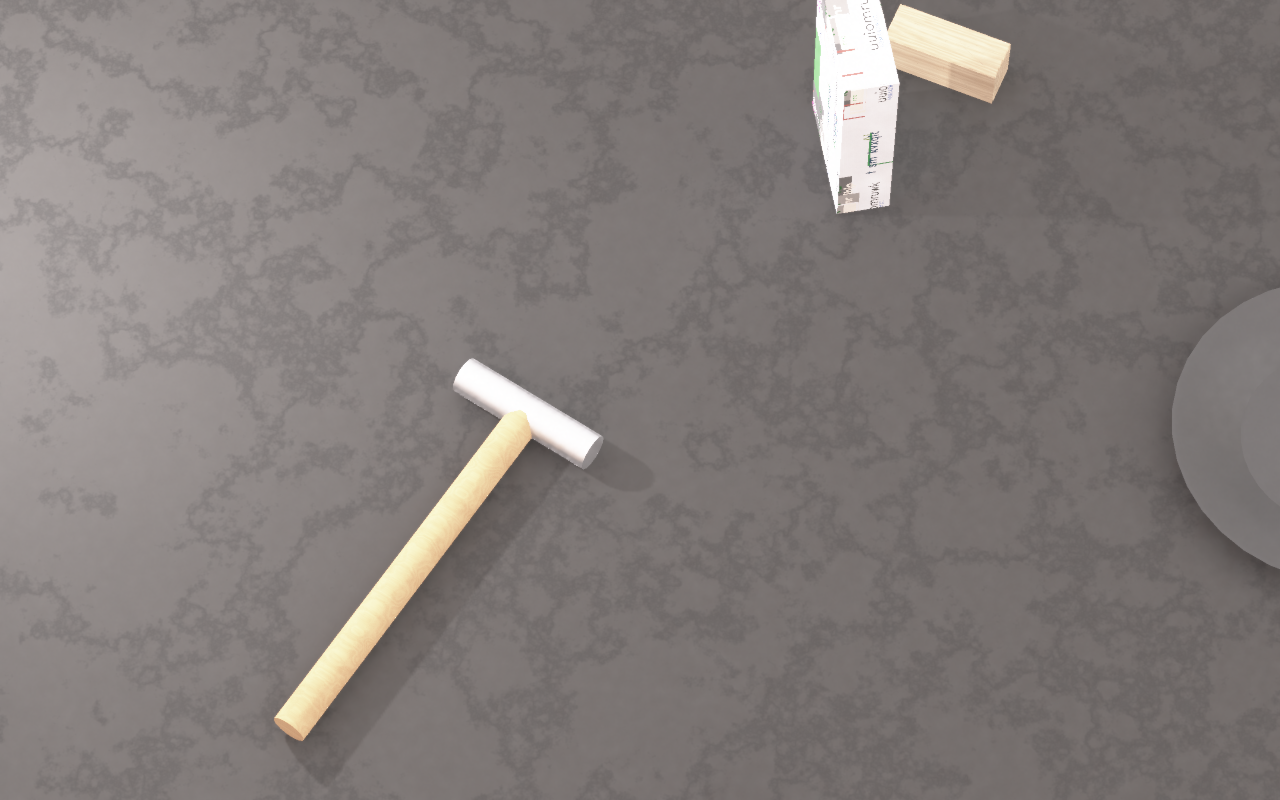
| the hammer @ (x=440, y=529) depth value | 9.6 feet |
| the box @ (x=855, y=101) range from camera | 9.6 feet |
| estimated depth of the block @ (x=948, y=53) | 10.1 feet |
| point (x=391, y=621) observed depth | 9.6 feet |
| viewer distance to point (x=47, y=85) | 10.3 feet |
| the box @ (x=855, y=101) → the block @ (x=948, y=53) length | 0.6 feet |
